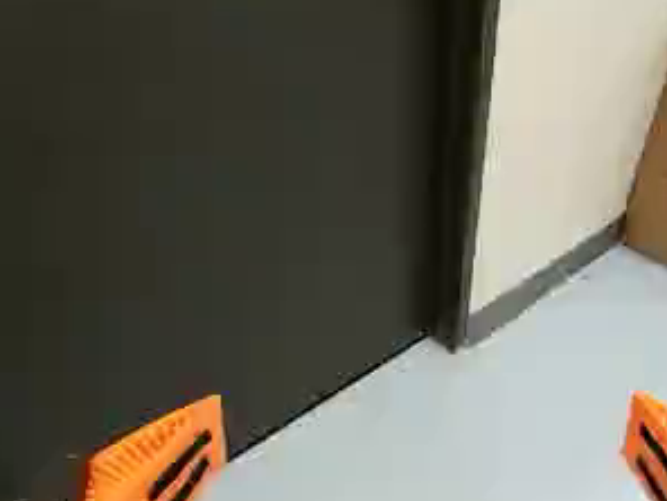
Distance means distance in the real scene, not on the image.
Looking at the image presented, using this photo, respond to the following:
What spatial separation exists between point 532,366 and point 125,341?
88.4 centimetres

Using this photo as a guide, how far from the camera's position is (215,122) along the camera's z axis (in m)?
0.763

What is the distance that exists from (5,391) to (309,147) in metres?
0.536

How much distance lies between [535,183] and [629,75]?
33.7 centimetres

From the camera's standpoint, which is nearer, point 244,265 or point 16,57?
point 16,57

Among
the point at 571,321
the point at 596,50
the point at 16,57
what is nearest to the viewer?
the point at 16,57

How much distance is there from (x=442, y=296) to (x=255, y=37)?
70.1 centimetres

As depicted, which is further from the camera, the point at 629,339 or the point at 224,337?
the point at 629,339

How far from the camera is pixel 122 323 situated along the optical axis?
32.29 inches

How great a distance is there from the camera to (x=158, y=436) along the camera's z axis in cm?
15.7

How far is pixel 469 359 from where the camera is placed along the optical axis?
1.261 metres

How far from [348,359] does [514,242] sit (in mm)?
467

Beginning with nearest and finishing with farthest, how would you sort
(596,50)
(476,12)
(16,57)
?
1. (16,57)
2. (476,12)
3. (596,50)

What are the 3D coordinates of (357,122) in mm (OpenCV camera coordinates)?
(42, -206, 893)

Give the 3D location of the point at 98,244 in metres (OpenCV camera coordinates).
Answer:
(-0.300, -0.005, 0.750)

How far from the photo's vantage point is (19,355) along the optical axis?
0.758m

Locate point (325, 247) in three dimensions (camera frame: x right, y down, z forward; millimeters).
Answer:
(-11, -5, 975)

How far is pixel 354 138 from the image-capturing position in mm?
905

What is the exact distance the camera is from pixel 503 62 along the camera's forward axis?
0.912 meters

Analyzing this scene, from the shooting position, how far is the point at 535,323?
4.384ft

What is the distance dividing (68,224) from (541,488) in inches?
36.22

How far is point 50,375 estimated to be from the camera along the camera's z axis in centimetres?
79.2

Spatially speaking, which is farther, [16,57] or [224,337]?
[224,337]
